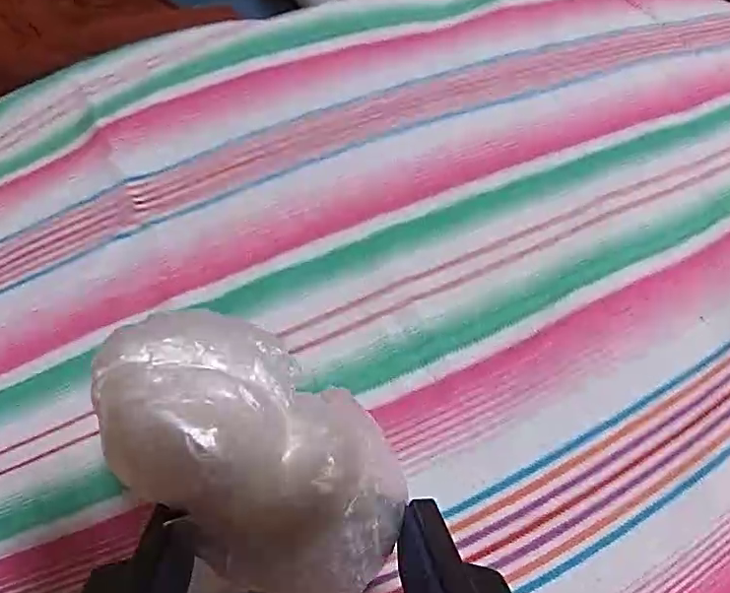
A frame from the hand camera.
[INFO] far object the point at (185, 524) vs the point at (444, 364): The point at (444, 364)
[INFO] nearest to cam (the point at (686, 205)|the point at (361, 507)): The point at (361, 507)
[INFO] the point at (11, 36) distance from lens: 292 mm
